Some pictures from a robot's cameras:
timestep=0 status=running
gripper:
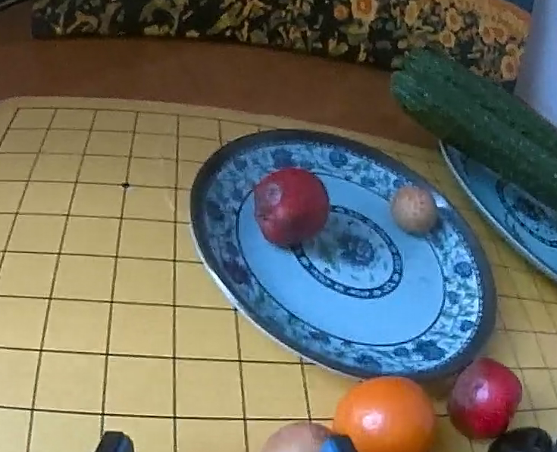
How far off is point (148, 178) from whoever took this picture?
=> 0.216 meters
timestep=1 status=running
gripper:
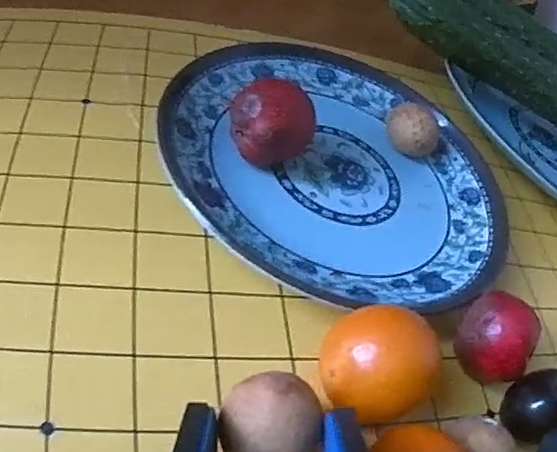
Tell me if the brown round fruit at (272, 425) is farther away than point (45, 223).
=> no
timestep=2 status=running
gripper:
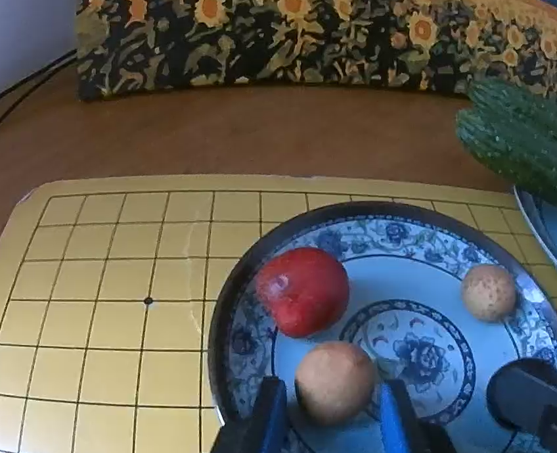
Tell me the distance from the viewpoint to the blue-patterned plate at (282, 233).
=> 0.167 meters
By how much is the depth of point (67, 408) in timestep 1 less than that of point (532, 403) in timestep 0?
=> 0.064 meters
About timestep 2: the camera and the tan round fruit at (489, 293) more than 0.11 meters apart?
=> yes
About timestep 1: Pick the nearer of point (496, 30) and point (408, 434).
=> point (408, 434)
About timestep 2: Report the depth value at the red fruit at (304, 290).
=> 0.129 meters
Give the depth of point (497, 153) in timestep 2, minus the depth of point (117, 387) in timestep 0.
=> 0.047 meters
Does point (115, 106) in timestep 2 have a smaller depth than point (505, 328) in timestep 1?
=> no
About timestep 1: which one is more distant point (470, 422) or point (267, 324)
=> point (267, 324)
